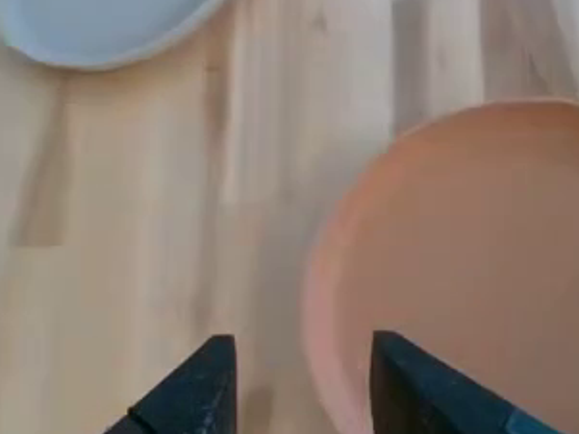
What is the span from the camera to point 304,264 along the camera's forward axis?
1.019 ft

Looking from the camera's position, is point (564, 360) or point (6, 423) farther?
point (6, 423)

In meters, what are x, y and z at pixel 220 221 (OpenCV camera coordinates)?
(-0.037, 0.003, 0.328)

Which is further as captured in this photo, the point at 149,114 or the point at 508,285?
the point at 149,114

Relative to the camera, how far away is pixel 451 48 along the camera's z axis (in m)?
0.33

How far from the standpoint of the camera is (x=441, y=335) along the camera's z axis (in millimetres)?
286

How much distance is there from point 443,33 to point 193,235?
16.7cm

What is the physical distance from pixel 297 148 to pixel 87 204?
12.4 cm

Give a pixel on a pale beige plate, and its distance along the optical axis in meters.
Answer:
(562,273), 0.284 meters

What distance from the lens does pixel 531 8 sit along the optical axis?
32.8cm

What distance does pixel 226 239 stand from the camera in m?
0.32

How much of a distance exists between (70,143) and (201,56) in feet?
0.30

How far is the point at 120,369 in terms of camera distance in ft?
1.03

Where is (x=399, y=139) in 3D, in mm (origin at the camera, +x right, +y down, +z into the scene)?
(51, -37, 303)

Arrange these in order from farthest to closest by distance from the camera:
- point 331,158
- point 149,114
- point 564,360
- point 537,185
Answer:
point 149,114, point 331,158, point 537,185, point 564,360

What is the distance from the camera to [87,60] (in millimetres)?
371

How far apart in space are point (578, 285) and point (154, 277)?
0.20 m

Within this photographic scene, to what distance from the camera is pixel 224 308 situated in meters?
0.31
